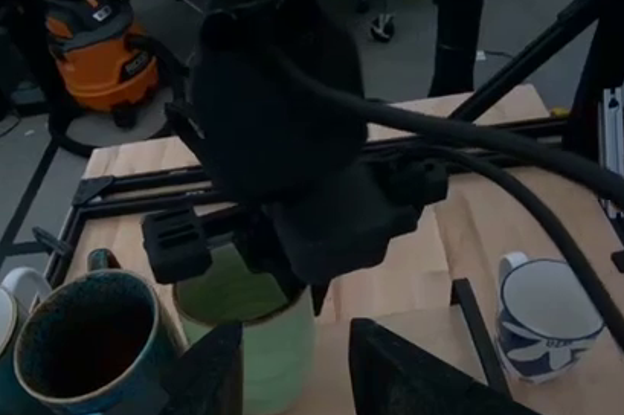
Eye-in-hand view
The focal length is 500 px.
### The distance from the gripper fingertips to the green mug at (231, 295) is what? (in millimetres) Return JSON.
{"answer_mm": 229}

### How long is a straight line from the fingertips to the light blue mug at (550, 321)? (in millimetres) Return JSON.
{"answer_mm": 395}

